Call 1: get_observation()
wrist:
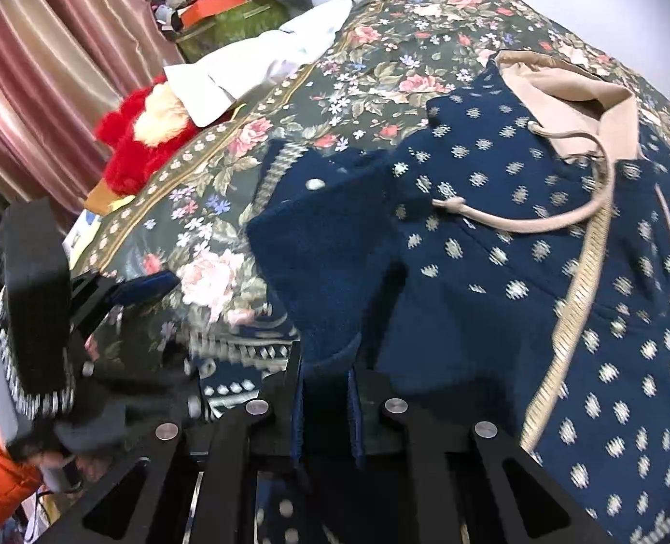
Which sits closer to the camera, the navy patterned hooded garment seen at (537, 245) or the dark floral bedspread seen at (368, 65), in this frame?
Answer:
navy patterned hooded garment
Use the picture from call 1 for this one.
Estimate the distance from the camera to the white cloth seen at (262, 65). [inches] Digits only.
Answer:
15.2
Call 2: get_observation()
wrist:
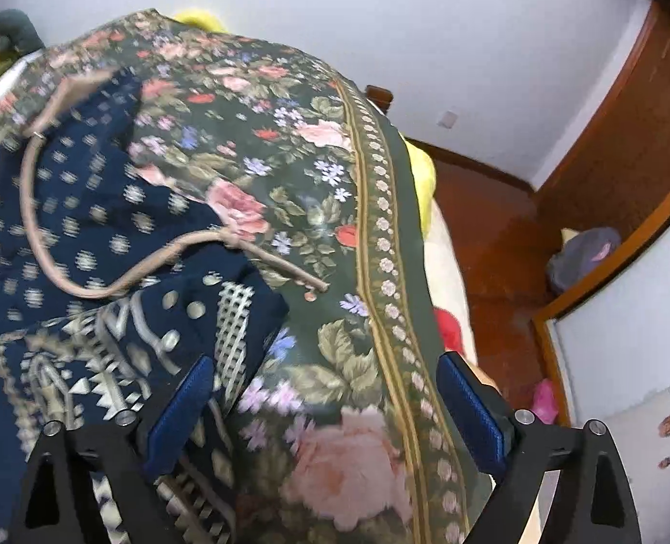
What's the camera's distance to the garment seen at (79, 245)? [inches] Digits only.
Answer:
4.9
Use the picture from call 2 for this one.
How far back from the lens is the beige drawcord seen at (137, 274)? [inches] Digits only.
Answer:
5.0
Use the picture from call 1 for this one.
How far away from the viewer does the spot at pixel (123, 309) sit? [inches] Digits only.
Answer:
7.8
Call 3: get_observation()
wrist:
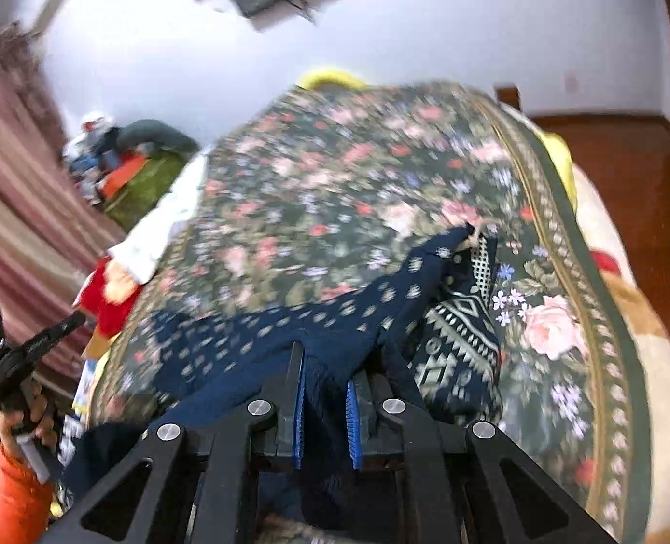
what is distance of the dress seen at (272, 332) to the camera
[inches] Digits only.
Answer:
11.5
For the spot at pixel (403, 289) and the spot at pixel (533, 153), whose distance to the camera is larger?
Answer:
spot at pixel (533, 153)
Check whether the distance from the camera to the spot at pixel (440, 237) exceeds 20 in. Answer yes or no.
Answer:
no
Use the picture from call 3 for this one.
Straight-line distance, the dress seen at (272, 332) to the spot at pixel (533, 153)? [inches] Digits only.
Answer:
16.0
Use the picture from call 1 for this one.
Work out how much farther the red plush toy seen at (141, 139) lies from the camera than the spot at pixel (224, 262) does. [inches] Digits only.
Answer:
5.4
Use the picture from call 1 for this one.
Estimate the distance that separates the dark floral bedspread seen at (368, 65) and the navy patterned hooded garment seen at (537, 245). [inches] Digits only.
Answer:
12.6
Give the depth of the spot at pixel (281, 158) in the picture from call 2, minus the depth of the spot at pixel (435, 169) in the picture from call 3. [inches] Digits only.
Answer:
-5.5
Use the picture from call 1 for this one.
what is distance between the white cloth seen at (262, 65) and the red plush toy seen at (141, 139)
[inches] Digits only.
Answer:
9.0
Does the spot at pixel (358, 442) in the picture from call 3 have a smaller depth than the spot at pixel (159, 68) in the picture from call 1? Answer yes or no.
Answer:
yes
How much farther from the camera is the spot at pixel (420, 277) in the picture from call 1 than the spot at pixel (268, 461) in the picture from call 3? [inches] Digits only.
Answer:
4.6
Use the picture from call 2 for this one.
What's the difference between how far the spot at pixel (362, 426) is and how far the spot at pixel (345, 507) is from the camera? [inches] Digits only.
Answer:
1.0
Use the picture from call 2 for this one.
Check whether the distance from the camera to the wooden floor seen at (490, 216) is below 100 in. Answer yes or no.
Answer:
yes
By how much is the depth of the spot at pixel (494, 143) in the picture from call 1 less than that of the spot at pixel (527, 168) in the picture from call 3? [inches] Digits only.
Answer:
5.6
